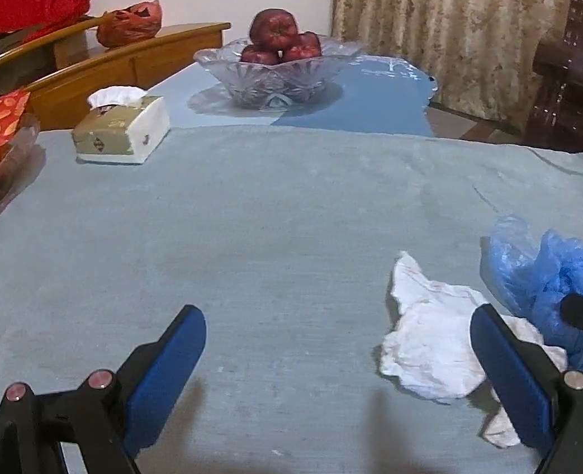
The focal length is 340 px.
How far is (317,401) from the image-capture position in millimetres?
166

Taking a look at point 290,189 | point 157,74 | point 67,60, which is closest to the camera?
point 290,189

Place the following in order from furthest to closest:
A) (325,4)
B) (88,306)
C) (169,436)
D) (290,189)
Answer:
(325,4)
(290,189)
(88,306)
(169,436)

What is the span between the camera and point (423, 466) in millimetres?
131

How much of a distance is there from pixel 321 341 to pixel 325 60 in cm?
37.9

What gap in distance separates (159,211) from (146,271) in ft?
0.251

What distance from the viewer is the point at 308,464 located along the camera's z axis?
0.459 feet

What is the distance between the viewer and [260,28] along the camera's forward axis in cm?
44.7

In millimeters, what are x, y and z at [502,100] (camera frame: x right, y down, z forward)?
(1232, -807, 1642)

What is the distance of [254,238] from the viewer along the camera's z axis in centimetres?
26.9

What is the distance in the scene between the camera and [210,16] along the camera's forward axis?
4.767 ft

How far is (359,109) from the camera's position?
1.626ft

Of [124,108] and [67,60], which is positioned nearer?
[124,108]

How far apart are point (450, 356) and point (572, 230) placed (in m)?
0.202

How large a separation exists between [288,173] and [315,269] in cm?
12.9

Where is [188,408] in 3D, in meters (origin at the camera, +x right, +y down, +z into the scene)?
(-0.059, 0.093, 0.166)

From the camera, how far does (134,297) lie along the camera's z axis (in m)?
0.229

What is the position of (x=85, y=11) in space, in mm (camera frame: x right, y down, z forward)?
(-724, -720, 808)

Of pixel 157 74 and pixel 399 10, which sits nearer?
pixel 157 74

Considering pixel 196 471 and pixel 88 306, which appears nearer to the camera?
pixel 196 471

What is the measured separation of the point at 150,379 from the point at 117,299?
17.7cm

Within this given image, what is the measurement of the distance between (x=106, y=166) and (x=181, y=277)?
24.4 centimetres

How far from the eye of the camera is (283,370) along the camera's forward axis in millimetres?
183
